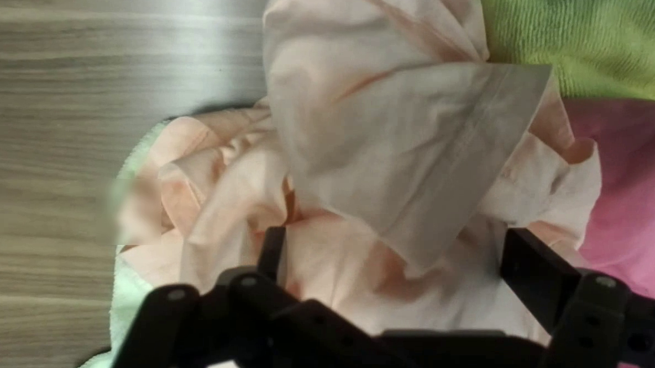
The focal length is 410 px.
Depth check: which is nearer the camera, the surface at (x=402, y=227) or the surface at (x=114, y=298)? the surface at (x=402, y=227)
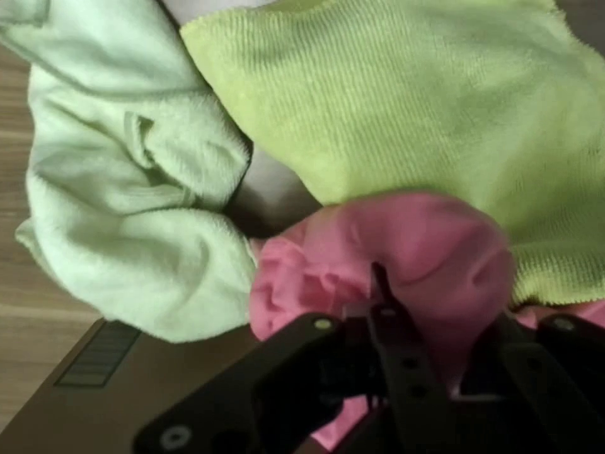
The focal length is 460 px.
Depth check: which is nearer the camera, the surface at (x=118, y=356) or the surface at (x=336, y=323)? the surface at (x=336, y=323)
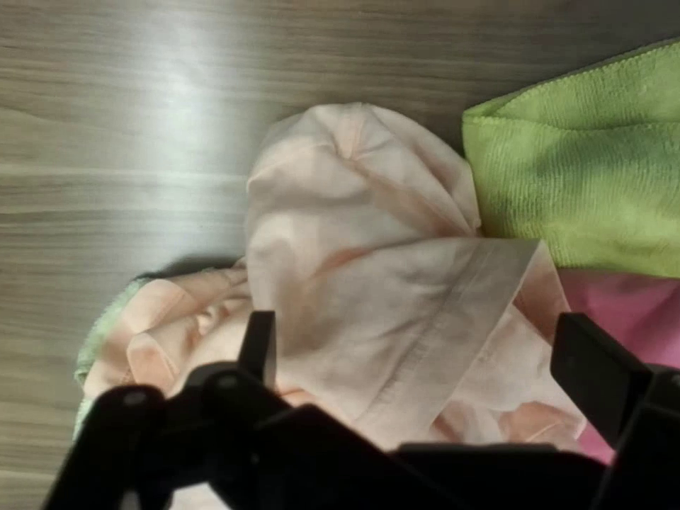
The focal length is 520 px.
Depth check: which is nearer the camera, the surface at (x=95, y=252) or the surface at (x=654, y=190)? the surface at (x=654, y=190)
